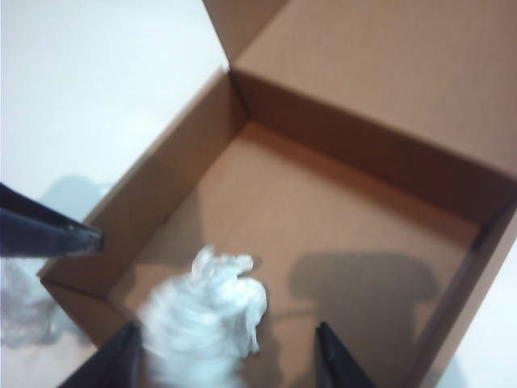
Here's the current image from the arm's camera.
Determine the left-right offset of the box at (349, 158) from the fingertips.
A: right by 6.5 cm B: left by 6.5 cm
Answer: A: right by 6.5 cm
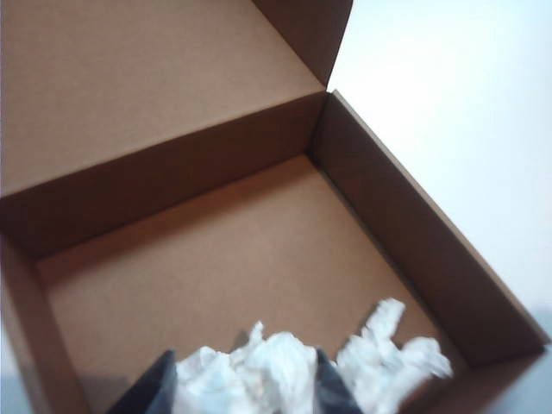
Determine the left-right offset of the box at (194, 194) from the fingertips.
A: left by 5.1 cm B: right by 5.1 cm
Answer: A: left by 5.1 cm
